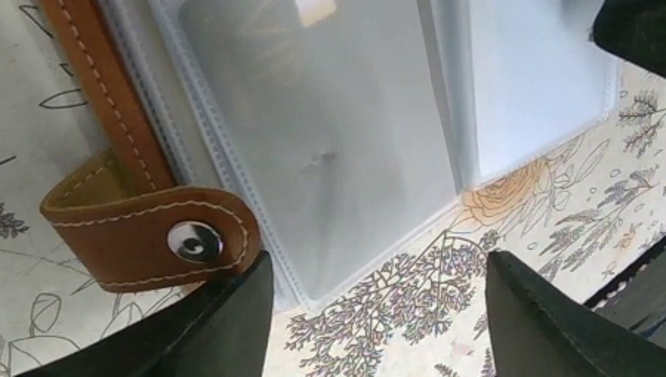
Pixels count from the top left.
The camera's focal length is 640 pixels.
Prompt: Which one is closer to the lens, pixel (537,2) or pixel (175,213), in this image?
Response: Pixel (175,213).

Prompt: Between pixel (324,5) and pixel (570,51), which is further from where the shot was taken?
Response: Pixel (570,51).

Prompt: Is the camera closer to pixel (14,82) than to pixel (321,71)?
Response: Yes.

